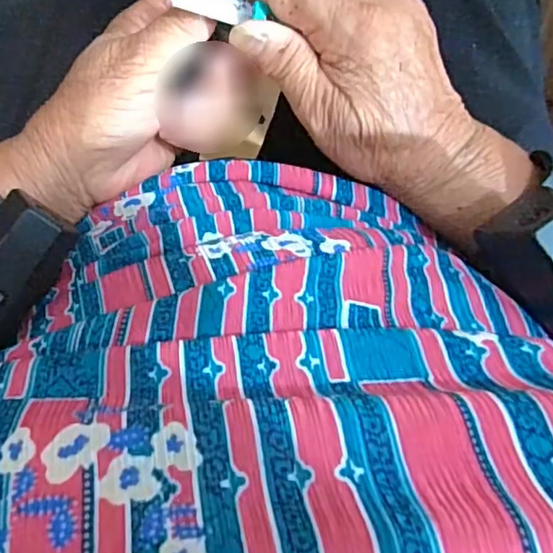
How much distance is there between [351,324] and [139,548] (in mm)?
103

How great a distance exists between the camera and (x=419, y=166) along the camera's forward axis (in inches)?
10.58

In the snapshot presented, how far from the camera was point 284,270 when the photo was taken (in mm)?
211

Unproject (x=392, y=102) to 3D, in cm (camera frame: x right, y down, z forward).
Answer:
(4.9, -7.6, 24.9)

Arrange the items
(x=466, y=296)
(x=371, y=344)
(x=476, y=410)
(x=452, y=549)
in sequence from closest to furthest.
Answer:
(x=452, y=549), (x=476, y=410), (x=371, y=344), (x=466, y=296)

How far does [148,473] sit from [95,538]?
0.062ft

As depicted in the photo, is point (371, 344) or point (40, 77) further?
point (40, 77)

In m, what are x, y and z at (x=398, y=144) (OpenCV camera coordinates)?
(0.052, -0.060, 0.260)

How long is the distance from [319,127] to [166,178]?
0.07m

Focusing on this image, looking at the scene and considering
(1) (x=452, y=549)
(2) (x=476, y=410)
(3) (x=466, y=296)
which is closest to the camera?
(1) (x=452, y=549)

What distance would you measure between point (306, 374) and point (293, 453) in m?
0.04

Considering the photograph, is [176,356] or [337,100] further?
[337,100]

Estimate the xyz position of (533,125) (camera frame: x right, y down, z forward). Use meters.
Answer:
(0.138, -0.087, 0.336)

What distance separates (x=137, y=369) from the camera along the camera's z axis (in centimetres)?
18.1

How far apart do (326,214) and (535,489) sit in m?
0.14

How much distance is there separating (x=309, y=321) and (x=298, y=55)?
0.12m

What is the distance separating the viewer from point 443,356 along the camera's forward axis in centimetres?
19.8

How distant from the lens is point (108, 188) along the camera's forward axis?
0.853ft

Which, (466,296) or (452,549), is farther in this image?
(466,296)

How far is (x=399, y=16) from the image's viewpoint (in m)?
0.24

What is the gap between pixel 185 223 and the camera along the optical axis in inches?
9.75

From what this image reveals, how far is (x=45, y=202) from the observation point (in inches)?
9.60

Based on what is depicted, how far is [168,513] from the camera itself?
14.3 cm
